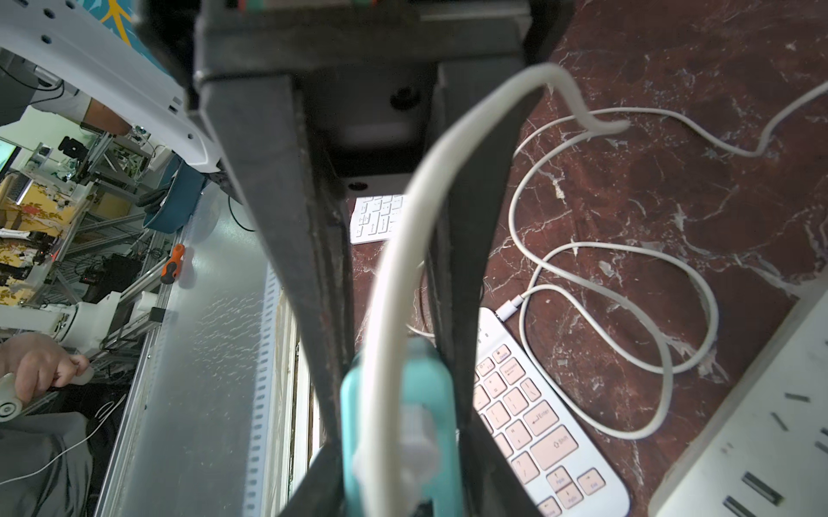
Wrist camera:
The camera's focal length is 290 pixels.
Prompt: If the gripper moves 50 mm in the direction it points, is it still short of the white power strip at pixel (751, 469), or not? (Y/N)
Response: N

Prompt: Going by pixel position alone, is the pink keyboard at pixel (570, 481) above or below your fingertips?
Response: In the photo, the pink keyboard at pixel (570, 481) is below the fingertips.

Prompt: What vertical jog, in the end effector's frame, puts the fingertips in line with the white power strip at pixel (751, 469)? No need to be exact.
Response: The TCP, moving up or down in the tool frame to center on the white power strip at pixel (751, 469), needs to go 6 cm down.

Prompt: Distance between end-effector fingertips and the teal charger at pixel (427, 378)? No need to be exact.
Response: The gap is 4 cm.

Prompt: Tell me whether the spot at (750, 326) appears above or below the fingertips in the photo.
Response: The spot at (750, 326) appears above the fingertips in the photo.

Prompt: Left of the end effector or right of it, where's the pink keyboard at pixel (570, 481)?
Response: Right, as far as I can tell.

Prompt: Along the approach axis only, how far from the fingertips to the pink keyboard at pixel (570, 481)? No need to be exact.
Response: Approximately 5 cm.

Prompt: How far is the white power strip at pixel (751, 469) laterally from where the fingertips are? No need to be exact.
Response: Roughly 17 cm right for the white power strip at pixel (751, 469).

